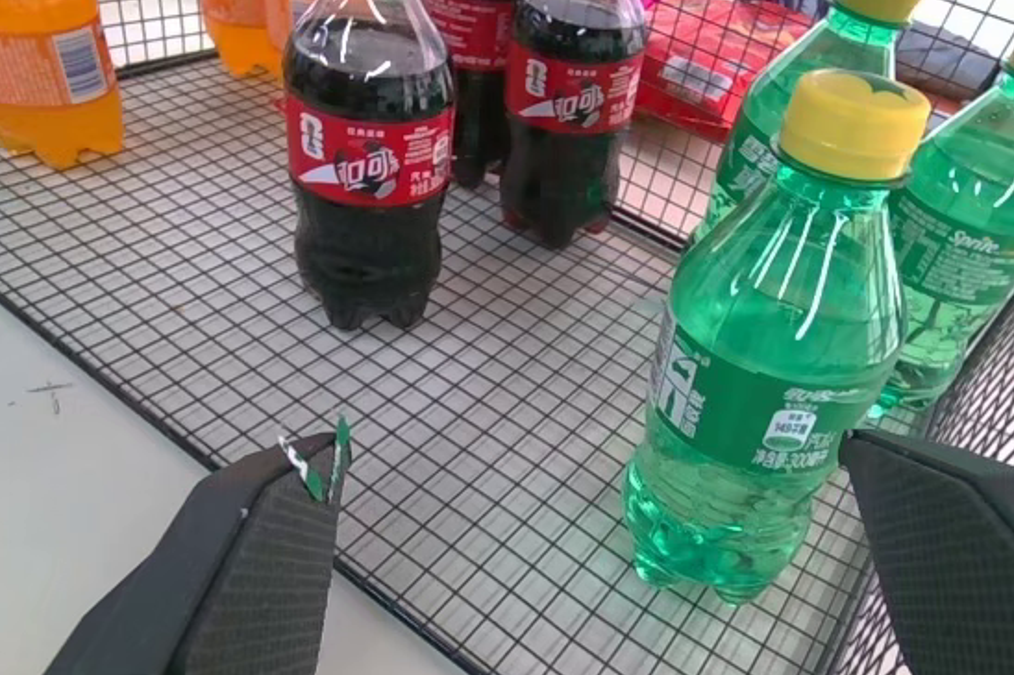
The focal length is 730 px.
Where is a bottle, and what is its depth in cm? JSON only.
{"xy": [781, 339], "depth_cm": 17.5}
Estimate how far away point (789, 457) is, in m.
0.194
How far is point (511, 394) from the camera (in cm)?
31.3
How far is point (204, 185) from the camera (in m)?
0.388
